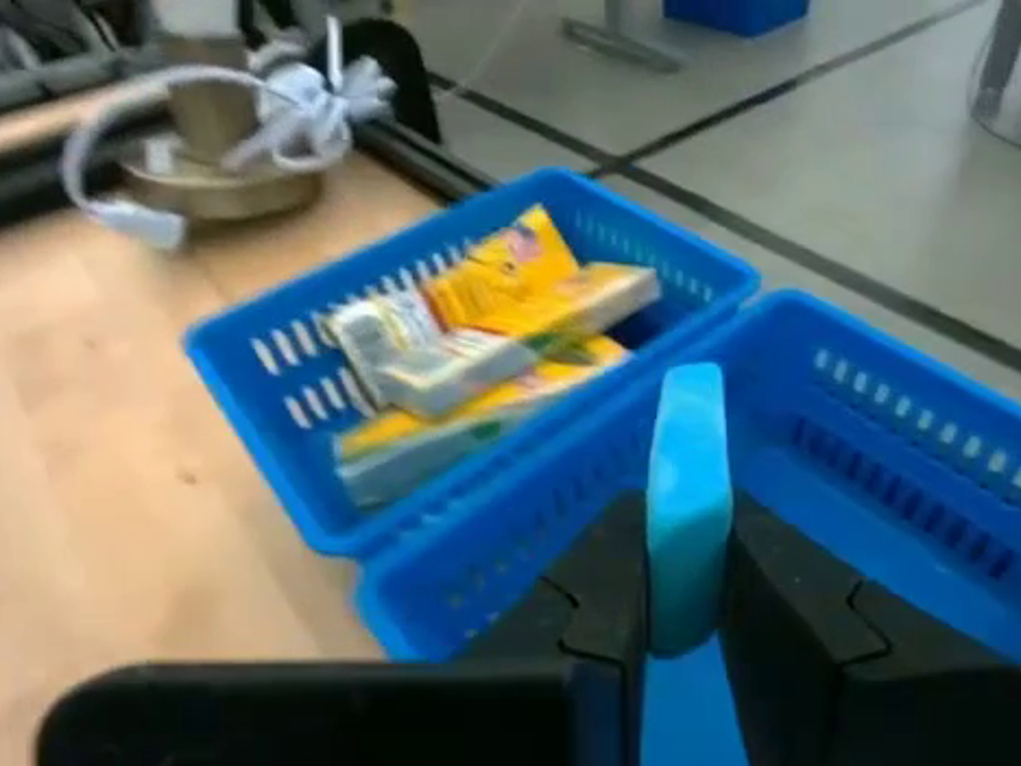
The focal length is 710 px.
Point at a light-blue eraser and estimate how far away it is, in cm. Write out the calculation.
Pixel: (688, 465)
Edge pixels: (649, 509), (731, 509)
Size in the image = 731 - 649 = 82 px
Actual size ≈ 1.1 cm
Depth = focal length * actual size / size in the image = 710 * 1.1 / 82 = 9.5 cm
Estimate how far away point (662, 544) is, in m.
0.086
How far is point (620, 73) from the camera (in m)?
2.681
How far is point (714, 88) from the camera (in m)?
2.512
